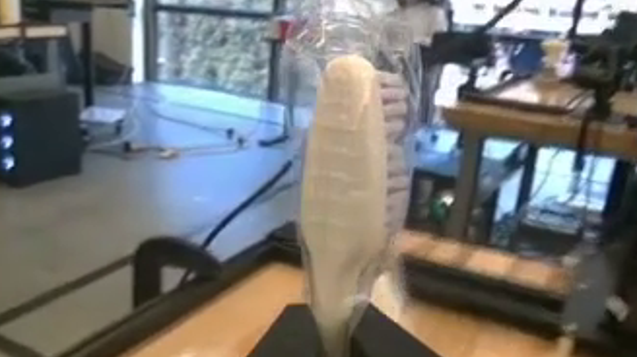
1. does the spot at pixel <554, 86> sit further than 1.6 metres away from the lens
Yes.
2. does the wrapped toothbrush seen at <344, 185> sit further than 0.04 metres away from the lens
Yes.
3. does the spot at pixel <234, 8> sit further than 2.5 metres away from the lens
Yes.
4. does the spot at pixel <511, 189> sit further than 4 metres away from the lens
No.
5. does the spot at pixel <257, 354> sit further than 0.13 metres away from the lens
No.
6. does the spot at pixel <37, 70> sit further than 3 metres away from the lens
Yes.
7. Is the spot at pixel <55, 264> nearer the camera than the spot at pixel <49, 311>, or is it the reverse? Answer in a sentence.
The spot at pixel <49, 311> is closest.
